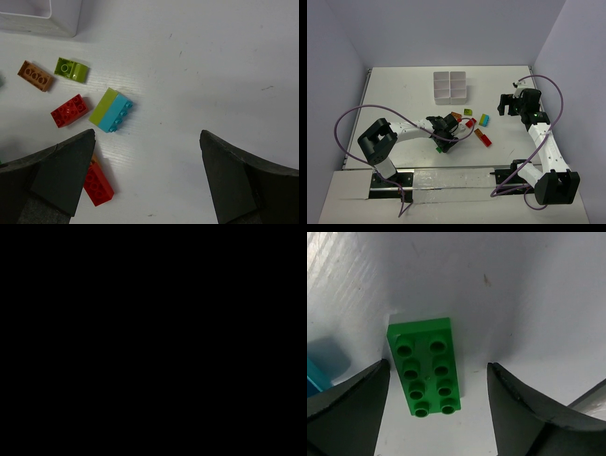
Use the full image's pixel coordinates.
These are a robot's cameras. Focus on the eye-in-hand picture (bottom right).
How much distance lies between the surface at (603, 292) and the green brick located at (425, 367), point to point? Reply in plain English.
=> My estimate is 9.7 cm.
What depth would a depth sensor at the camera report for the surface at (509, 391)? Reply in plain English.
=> I'd say 10.1 cm.
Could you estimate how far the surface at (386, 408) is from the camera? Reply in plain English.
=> I'd say 17.3 cm.
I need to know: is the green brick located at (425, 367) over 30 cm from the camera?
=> No.
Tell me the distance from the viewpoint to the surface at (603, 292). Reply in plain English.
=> I'd say 13.1 cm.
